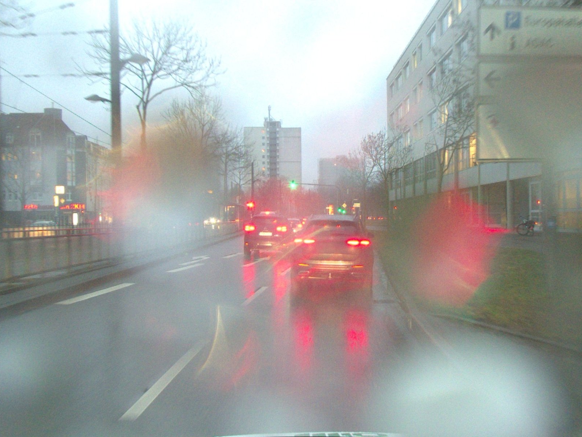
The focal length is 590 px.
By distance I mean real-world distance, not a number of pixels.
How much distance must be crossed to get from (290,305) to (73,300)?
4164 mm

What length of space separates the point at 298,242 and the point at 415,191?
17.6ft

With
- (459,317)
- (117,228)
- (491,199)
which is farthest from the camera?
(491,199)

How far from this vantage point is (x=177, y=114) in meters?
36.7

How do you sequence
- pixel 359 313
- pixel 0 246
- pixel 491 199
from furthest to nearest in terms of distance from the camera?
pixel 491 199 > pixel 359 313 > pixel 0 246

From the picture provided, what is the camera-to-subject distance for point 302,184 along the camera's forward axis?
12337 millimetres

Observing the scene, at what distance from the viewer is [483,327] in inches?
323

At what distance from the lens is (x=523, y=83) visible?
980 cm

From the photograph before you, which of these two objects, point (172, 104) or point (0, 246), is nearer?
point (0, 246)

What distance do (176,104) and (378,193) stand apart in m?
27.2

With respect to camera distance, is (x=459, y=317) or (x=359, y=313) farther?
(x=359, y=313)

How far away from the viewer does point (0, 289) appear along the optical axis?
10215 mm

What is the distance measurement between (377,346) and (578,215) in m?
18.2

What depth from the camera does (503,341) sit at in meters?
7.29

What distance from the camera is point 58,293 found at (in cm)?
1103

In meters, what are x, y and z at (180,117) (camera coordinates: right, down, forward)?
(-7.14, -6.25, 38.18)

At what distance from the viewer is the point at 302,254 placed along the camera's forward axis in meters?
12.3

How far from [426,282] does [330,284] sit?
213cm

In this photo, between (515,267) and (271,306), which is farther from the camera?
(515,267)

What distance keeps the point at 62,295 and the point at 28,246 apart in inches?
49.8

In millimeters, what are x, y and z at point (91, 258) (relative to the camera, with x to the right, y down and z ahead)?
(-5054, 963, 15083)

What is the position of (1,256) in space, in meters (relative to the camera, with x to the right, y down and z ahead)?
(-5.11, 0.65, 10.54)

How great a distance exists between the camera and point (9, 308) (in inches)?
358
